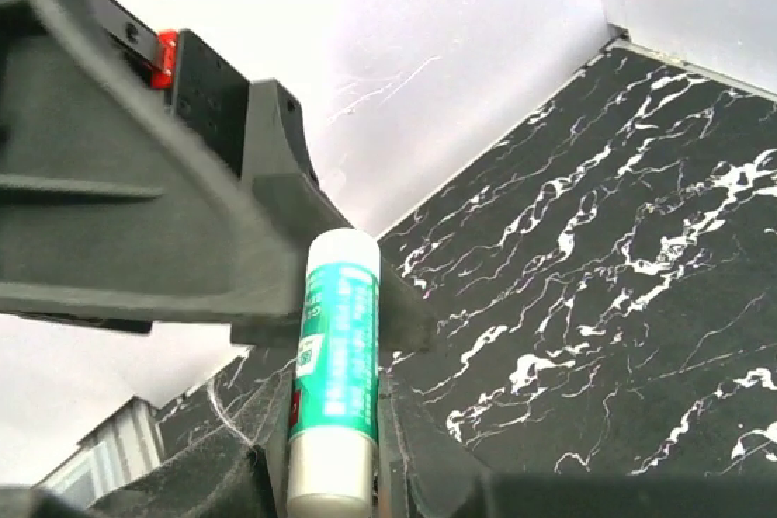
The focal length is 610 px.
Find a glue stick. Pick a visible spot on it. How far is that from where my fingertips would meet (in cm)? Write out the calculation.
Where the fingertips would meet: pixel (335, 385), depth ≈ 14.9 cm
Glue stick: pixel (330, 437), depth ≈ 12.3 cm
Ahead = object depth − fingertip depth = 12.3 − 14.9 = -2.6 cm
Right of the fingertips ≈ 0.0 cm
Down from the fingertips ≈ 0.7 cm
Distance = √(ahead² + right² + down²) = √((-2.6)² + 0.0² + 0.7²) = 2.7 cm
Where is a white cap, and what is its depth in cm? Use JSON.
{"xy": [343, 244], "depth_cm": 16.0}
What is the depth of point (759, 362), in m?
0.45
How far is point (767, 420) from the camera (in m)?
0.43
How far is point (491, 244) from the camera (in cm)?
63.0
